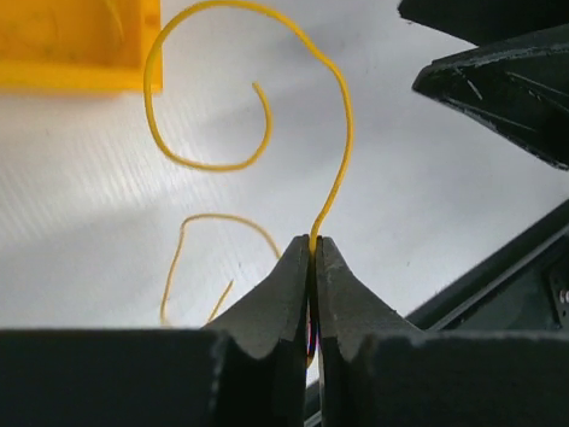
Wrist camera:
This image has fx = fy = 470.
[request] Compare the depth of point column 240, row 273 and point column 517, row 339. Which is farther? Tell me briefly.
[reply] It's point column 240, row 273.
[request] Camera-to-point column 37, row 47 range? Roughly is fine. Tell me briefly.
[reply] I'd say 275 mm.
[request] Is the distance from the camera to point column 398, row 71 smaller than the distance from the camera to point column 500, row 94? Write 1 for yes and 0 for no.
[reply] 0
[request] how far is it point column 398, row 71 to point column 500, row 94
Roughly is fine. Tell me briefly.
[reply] The distance is about 207 mm.
